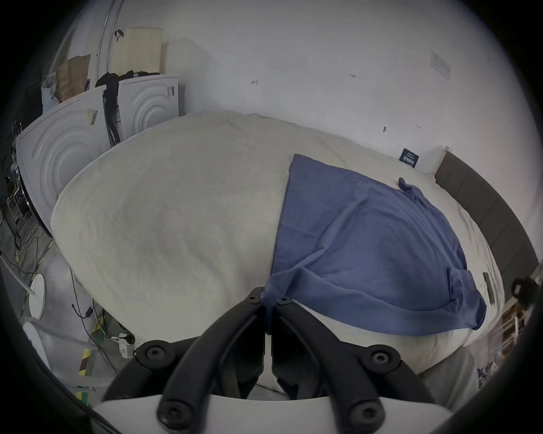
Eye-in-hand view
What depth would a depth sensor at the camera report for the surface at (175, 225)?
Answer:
0.226 m
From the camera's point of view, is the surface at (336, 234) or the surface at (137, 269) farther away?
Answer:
the surface at (336, 234)
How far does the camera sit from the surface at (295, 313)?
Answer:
0.074 m
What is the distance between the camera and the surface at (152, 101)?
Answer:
0.667 m
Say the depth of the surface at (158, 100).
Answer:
0.711 m
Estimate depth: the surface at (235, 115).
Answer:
0.875 m
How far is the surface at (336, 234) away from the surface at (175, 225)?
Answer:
0.268 m
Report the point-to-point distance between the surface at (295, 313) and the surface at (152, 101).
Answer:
1.271 m
